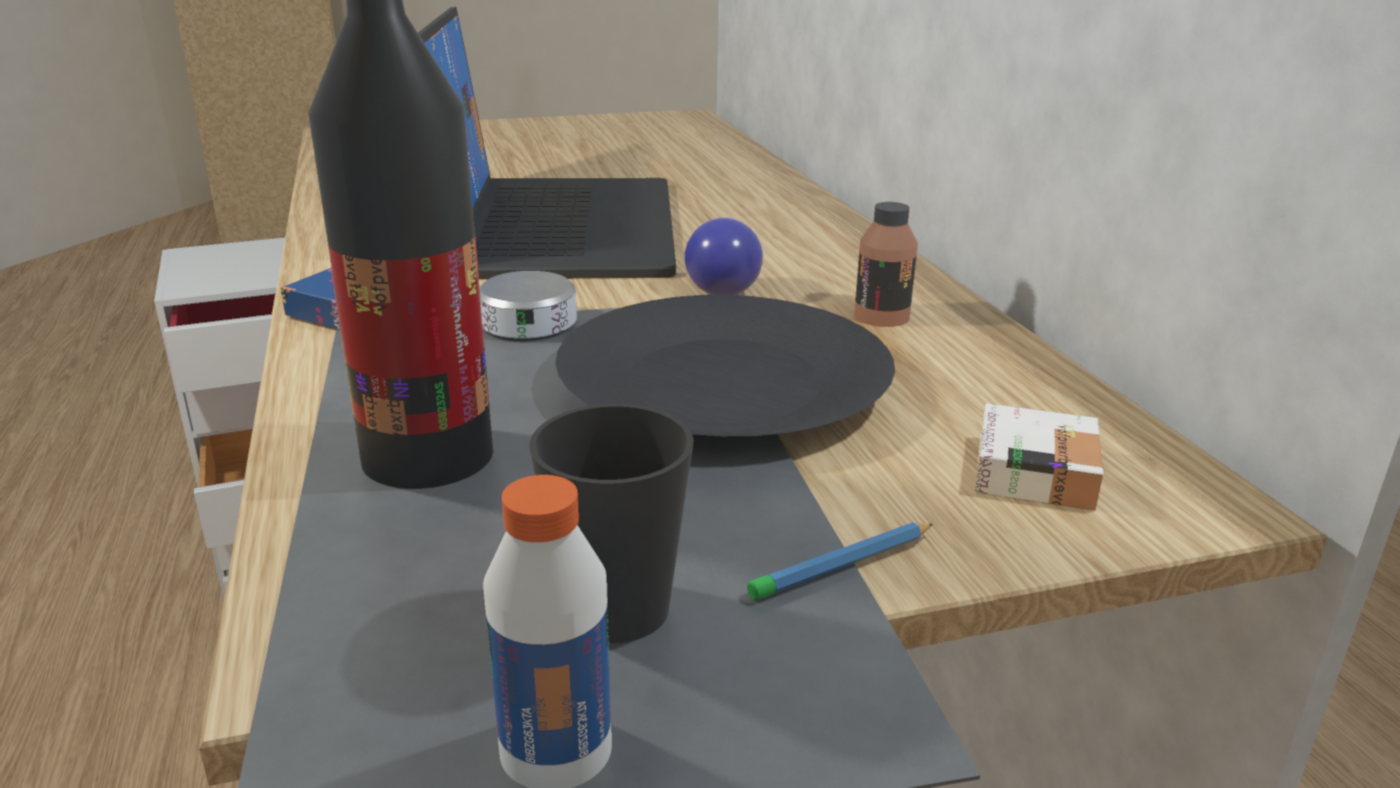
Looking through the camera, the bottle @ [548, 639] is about 0.43 m away.
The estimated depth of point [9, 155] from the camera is 3.23 m.
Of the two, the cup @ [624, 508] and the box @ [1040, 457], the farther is the box.
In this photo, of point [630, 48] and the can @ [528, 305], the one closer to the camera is the can @ [528, 305].
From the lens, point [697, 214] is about 1.24 m away.
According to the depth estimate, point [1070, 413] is 0.80 m from the camera.
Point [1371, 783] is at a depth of 1.49 m.
